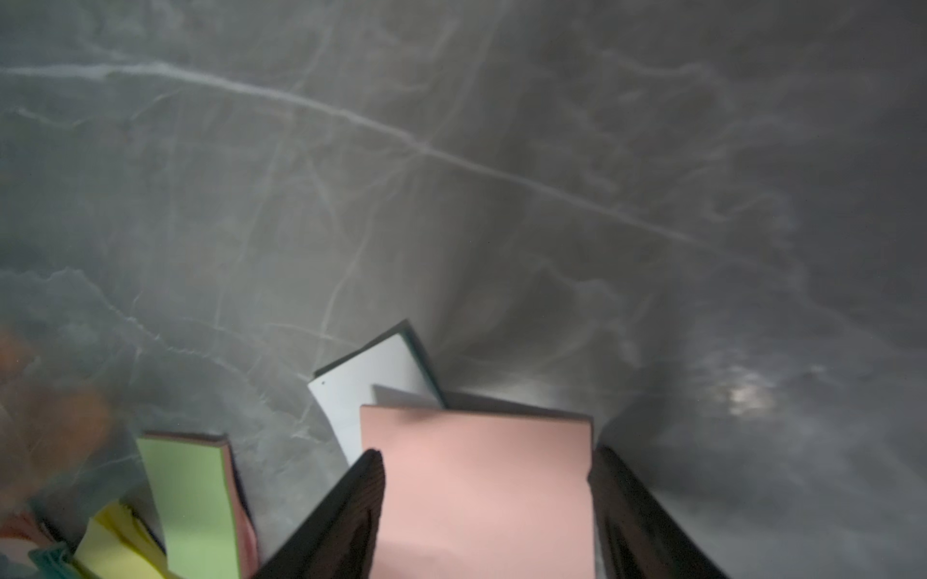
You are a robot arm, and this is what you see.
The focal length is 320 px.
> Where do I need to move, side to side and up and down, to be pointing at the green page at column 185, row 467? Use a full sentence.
Move 154 millimeters to the left and 68 millimeters down to align with the green page at column 185, row 467.
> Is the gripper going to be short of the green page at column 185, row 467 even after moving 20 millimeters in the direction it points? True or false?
true
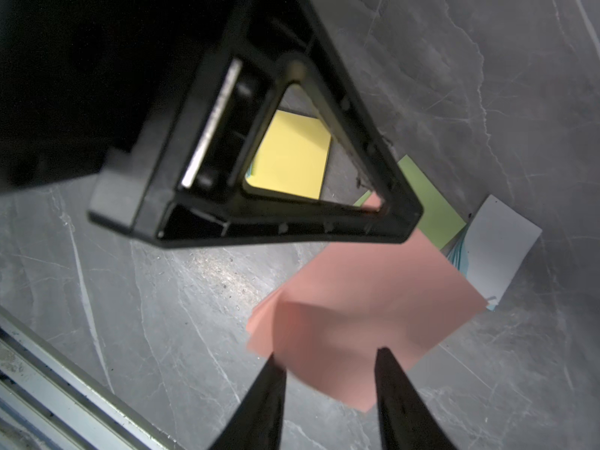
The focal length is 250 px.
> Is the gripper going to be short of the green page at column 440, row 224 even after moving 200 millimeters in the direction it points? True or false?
false
